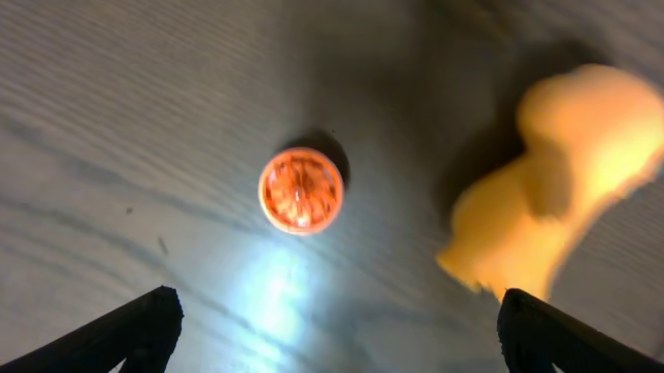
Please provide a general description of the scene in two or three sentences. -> A small, round orange object rests on a dark surface with a wood-grain pattern, and a larger, blurred yellow-orange object lies to its right. The dark tips of a gripper are visible at the lower corners. Bright light reflects off the surface below the round object.
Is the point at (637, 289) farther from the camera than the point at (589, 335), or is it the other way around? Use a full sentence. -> Of the two, the point at (637, 289) and the point at (589, 335), the farther is the point at (637, 289).
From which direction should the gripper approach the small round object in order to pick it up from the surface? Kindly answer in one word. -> Above
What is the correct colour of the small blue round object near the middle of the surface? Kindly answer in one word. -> Orange
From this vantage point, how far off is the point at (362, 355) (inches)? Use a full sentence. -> The distance from the camera to the point at (362, 355) is 9.5 in.
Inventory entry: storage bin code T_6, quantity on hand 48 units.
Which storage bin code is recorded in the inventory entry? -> The recorded storage bin code is T_6.
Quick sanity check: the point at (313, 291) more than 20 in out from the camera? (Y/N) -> N
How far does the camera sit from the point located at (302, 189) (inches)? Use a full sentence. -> The camera is separated from the point located at (302, 189) by 7.9 in.
